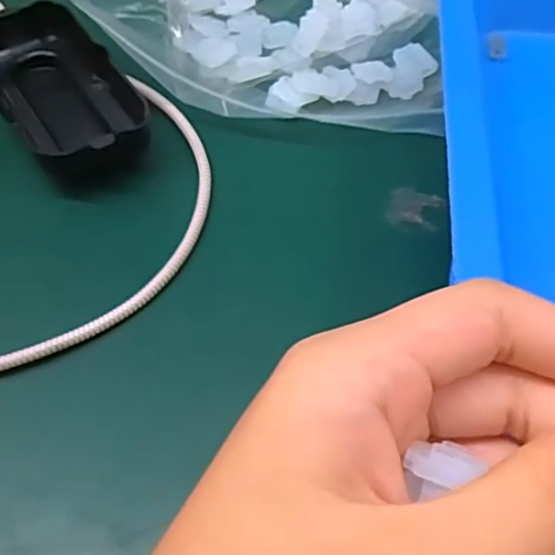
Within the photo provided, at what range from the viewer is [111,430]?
23.0cm

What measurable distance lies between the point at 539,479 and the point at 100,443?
0.514 feet

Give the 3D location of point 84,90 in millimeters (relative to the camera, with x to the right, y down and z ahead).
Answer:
(-91, -89, 312)

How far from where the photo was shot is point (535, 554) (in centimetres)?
10.6

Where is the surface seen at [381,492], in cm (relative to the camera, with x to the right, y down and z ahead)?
(1.8, 3.8, 11.7)

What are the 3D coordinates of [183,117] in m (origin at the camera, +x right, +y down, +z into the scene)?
(-0.042, -0.072, 0.300)

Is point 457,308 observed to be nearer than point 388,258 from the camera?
Yes

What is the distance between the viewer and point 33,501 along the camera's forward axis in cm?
20.9

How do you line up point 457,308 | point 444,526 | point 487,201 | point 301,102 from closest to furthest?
point 444,526 → point 457,308 → point 487,201 → point 301,102

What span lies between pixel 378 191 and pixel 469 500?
19.2cm

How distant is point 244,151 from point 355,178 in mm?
51

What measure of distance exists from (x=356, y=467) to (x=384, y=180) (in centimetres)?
19.1

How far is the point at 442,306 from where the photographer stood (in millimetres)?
130

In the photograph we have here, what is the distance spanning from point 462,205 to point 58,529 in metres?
0.16

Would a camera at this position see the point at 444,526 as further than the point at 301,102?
No

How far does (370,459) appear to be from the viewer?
11.6 centimetres

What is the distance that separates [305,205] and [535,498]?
7.56 inches

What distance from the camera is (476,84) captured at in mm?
235

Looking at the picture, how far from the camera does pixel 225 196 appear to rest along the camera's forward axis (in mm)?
284

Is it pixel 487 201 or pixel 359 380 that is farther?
pixel 487 201

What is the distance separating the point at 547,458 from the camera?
115 millimetres

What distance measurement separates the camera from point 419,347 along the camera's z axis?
0.12 meters

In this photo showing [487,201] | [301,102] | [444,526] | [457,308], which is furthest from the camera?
[301,102]
